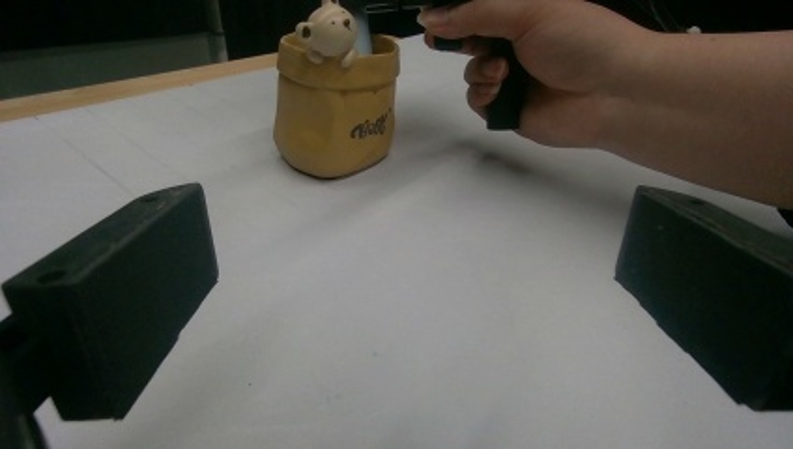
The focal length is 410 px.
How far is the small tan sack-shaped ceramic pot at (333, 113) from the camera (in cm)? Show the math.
Physical span ≈ 7.4 cm
Opposite edges: (277, 102), (393, 108)
Apparent span = sqrt((393 - 277)^2 + (108 - 102)^2) = 116 px
Depth = focal length * physical span / apparent span = 410 * 7.4 / 116 = 26.2 cm
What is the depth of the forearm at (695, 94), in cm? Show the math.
Physical span ≈ 8.1 cm
Opposite edges: (695, 36), (695, 182)
Apparent span = 182 - 36 = 146 px
Depth = focal length * physical span / apparent span = 410 * 8.1 / 146 = 22.7 cm
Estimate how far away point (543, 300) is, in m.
0.202
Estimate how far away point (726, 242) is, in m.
0.062
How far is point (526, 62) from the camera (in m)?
0.246
